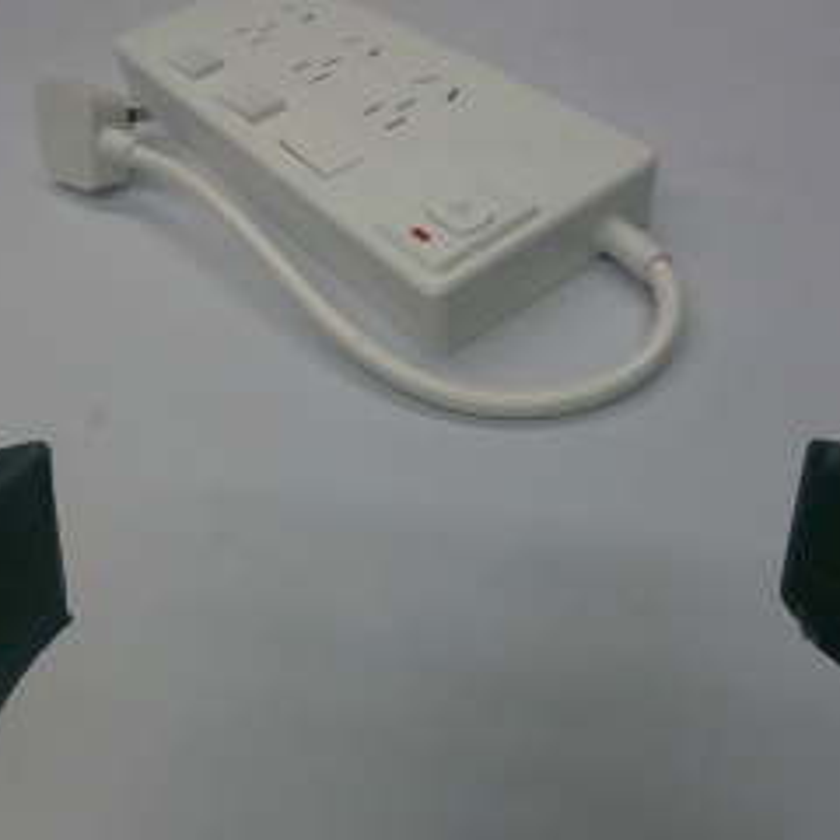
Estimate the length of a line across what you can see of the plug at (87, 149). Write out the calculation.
Actual size ≈ 3.6 cm
Edge pixels: (87, 85), (87, 190)
Size in pixels = 190 − 85 = 105 px
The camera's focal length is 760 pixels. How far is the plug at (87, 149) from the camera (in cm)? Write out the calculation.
Distance from the camera = focal length × actual size / size in pixels = 760 × 3.6 / 105 = 26.1 cm
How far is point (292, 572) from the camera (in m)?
0.177
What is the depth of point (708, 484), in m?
0.176
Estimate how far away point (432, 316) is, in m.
0.200
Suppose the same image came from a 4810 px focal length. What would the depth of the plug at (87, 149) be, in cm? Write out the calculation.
Distance from the camera = focal length × actual size / size in pixels = 4810 × 3.6 / 105 = 164.9 cm
